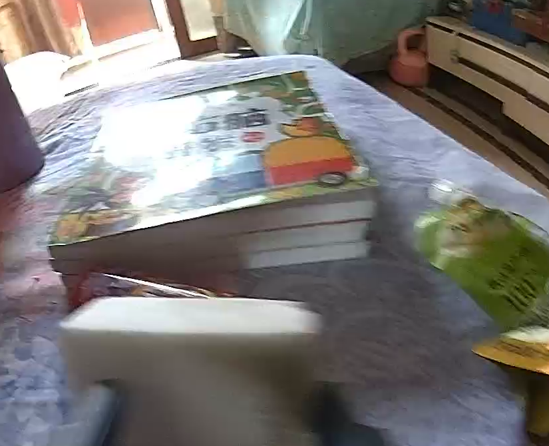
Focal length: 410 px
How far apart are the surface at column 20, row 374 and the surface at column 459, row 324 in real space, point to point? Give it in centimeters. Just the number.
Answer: 18.1
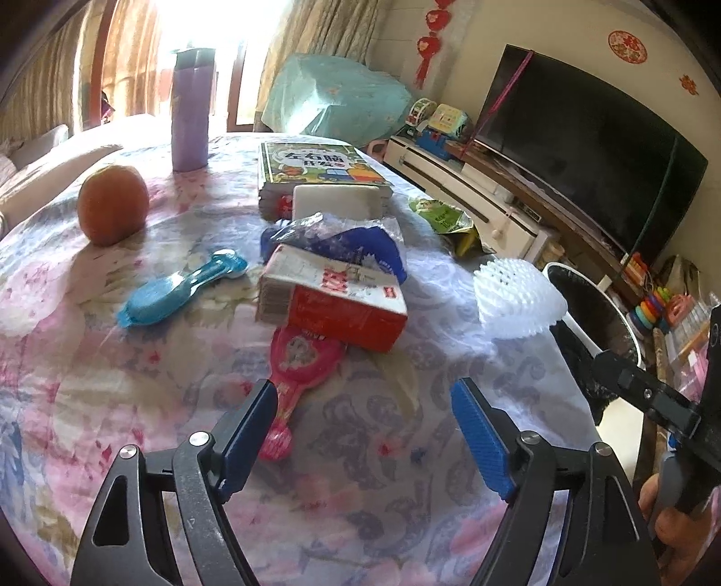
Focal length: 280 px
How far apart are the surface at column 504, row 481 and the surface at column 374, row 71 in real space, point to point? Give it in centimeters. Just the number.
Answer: 228.3
